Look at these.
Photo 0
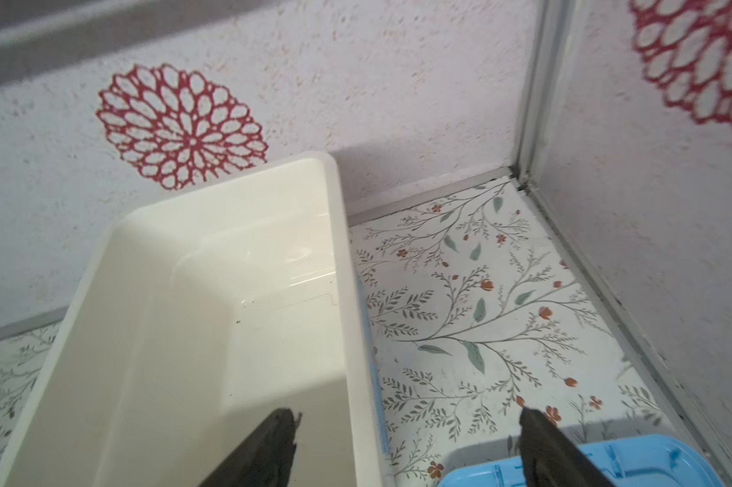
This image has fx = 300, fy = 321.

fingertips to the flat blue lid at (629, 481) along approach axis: 86 millimeters
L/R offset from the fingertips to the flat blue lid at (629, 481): right by 199 millimeters
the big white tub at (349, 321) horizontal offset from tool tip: left by 37 millimeters
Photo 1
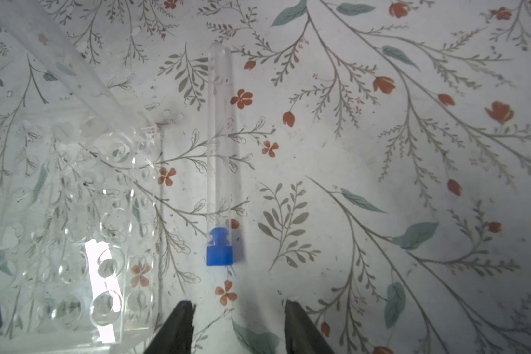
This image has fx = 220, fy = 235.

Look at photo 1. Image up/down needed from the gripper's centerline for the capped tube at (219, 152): up
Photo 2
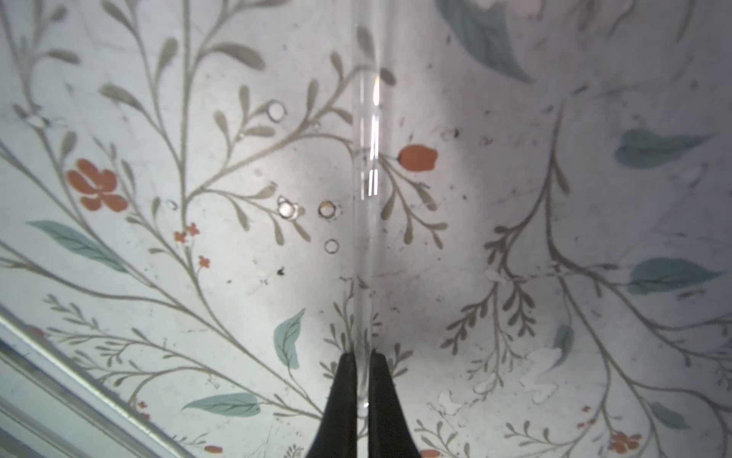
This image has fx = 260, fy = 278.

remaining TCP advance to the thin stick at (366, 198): 11 millimeters
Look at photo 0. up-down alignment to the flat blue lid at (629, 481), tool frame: down by 197 millimeters
